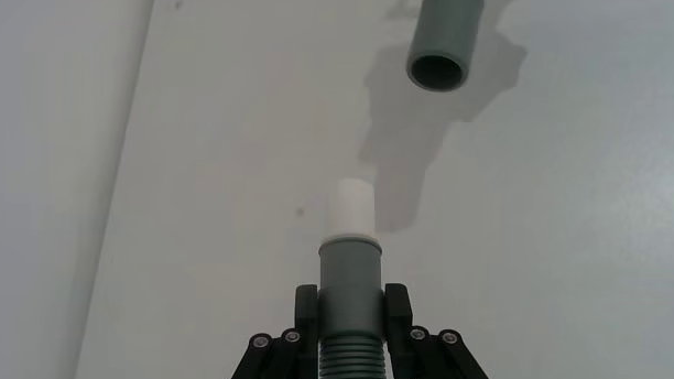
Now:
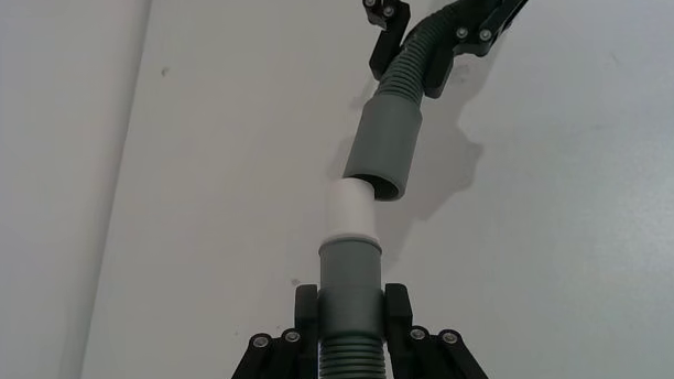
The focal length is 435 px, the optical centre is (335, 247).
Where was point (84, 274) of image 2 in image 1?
[107, 182]
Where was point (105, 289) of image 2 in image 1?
[127, 196]
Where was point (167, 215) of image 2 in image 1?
[188, 130]
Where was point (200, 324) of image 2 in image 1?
[217, 231]
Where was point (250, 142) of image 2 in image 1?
[272, 63]
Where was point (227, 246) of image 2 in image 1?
[245, 160]
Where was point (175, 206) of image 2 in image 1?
[196, 122]
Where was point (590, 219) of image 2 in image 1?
[609, 148]
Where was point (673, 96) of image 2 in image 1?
out of view
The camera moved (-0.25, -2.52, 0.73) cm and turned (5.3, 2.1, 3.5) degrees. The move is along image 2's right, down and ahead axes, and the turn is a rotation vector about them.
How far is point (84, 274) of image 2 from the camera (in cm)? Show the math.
Same point in image 1: (107, 182)
Lens distortion: small
With the camera's turn undone = (107, 182) rotated by (-5.3, -2.1, -3.5) degrees = (86, 236)
Disparity in y = 236 − 274 = -38 px
Pixels from centre = 236 − 247 = -11 px
Depth = (focal length × move down − pixels from centre × move ahead) / disparity = (435 × (-2.52) − (-11) × 0.73) / (-38) = (-1096.2 − (-8.03)) / (-38) = -1088.17 / (-38) = 28.6 cm
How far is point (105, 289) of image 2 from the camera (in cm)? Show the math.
Same point in image 1: (127, 196)
Lens distortion: small
With the camera's turn undone = (127, 196) rotated by (-5.3, -2.1, -3.5) degrees = (107, 249)
Disparity in y = 249 − 289 = -40 px
Pixels from centre = 249 − 247 = 2 px
Depth = (focal length × move down − pixels from centre × move ahead) / disparity = (435 × (-2.52) − 2 × 0.73) / (-40) = (-1096.2 − 1.46) / (-40) = -1097.66 / (-40) = 27.4 cm
